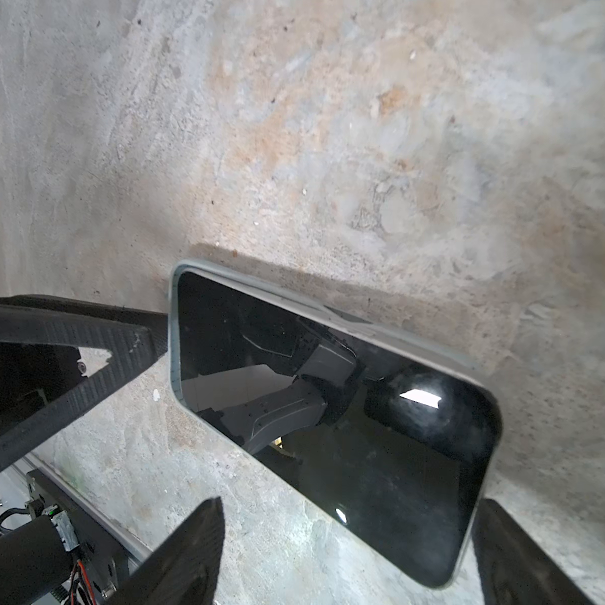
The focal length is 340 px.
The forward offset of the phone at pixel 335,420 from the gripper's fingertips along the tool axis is 3.8 centimetres.
